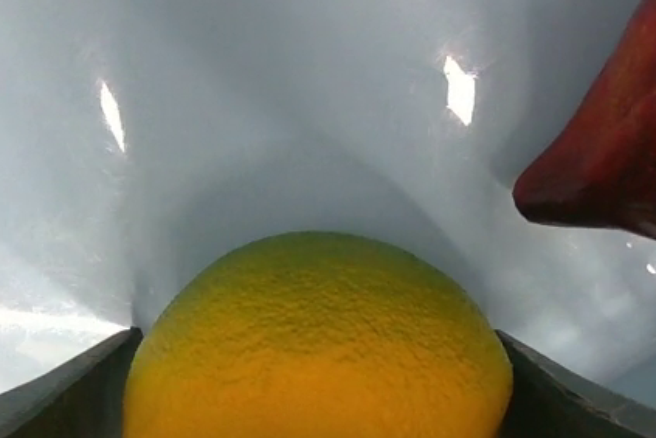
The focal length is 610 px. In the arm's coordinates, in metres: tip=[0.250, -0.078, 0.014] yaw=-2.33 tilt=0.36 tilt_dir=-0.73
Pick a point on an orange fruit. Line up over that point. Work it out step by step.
Orange fruit: pixel (318, 398)
Spot straight below the gripper: (308, 337)
Error right in the image ≈ 0.002 m
Error up in the image ≈ 0.017 m, after correcting for the viewing angle (in raw pixels, the point is below the landing spot)
Image right, in the arm's axes = (cos(yaw), sin(yaw)) = (cos(-2.33), sin(-2.33)) = (-0.688, -0.725)
Image up, in the arm's axes = (-sin(yaw), cos(yaw)) = (0.725, -0.688)
Move = error right × image right + error up × image up = 0.002 × (-0.688, -0.725) + 0.017 × (0.725, -0.688) = (0.011, -0.013) m
Goal = tip + move = (0.250, -0.078) + (0.011, -0.013) = (0.261, -0.091) m
Distance to move = √(0.011² + (-0.013)²) = 0.017 m
Lined up to begin with (within 0.02 m)? 0.017 < 0.02, so yes
